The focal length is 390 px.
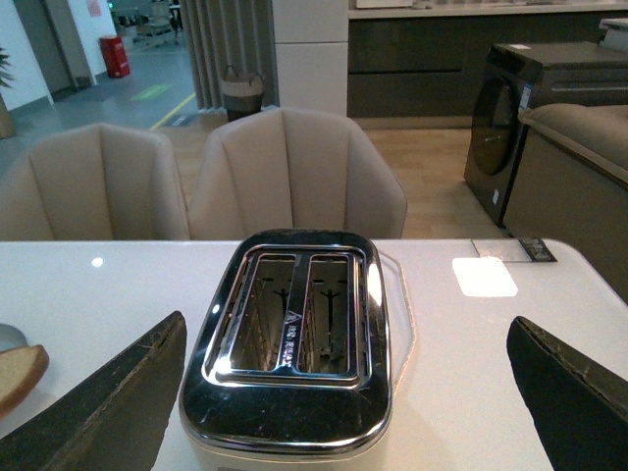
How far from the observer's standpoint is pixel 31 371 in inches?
16.35

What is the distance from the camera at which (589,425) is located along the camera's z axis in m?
0.074

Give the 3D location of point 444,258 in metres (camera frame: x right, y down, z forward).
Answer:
(0.234, 0.034, 0.704)

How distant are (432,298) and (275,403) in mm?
413

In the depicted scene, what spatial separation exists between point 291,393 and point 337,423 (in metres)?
0.037

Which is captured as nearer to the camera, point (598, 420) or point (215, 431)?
point (598, 420)

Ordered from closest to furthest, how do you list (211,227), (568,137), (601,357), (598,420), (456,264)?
(598,420) → (601,357) → (456,264) → (211,227) → (568,137)

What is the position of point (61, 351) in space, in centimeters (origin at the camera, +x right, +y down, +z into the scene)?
(-35.2, 15.6, 53.8)

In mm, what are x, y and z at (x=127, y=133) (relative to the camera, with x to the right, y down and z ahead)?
(-417, -236, 864)

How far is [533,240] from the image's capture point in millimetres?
739

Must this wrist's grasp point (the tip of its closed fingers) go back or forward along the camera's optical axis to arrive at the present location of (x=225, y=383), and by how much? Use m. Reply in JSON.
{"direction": "forward", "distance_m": 0.175}

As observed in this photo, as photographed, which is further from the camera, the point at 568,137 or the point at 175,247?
the point at 568,137

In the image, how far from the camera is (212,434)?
0.248 metres

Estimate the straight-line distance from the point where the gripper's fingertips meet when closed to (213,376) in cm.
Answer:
21.1

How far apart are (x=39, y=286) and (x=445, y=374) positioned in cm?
66.7

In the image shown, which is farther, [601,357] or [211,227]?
[211,227]

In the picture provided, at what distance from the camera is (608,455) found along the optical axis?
0.071m

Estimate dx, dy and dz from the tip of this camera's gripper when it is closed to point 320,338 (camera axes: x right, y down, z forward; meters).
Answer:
(-0.001, 0.094, 0.361)

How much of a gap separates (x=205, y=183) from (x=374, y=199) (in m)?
0.378

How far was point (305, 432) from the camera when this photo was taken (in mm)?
245

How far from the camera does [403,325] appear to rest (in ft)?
1.860

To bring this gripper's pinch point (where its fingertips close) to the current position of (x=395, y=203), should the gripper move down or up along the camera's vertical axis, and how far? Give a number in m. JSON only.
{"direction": "up", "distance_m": 0.104}

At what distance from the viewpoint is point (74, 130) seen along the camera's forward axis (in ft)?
2.915

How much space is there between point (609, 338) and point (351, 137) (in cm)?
61.9

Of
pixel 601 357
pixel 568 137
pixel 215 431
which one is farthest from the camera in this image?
pixel 568 137

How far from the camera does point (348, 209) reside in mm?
946
